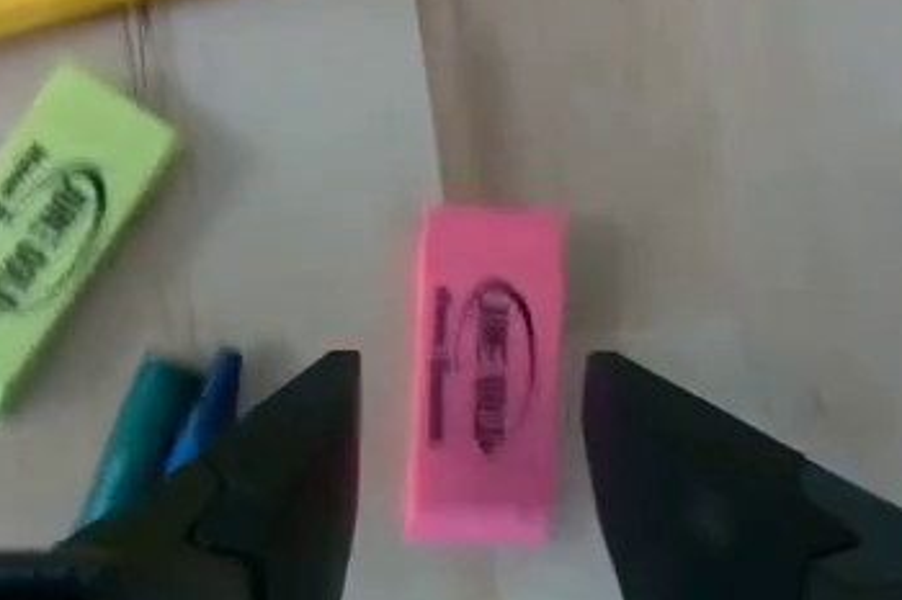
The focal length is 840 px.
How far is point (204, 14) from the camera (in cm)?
12.1
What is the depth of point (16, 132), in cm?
11.6
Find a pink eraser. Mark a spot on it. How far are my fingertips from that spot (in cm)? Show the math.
Where the fingertips would meet: at (487, 396), depth ≈ 11.0 cm
Pink eraser: at (493, 251), depth ≈ 11.7 cm
Forward = object depth - fingertip depth = 11.7 - 11.0 = 0.7 cm
Right of the fingertips ≈ 0.2 cm
Down from the fingertips ≈ -1.9 cm
Distance = √(forward² + right² + down²) = √(0.7² + 0.2² + (-1.9)²) = 2.0 cm
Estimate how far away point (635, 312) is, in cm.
12.4
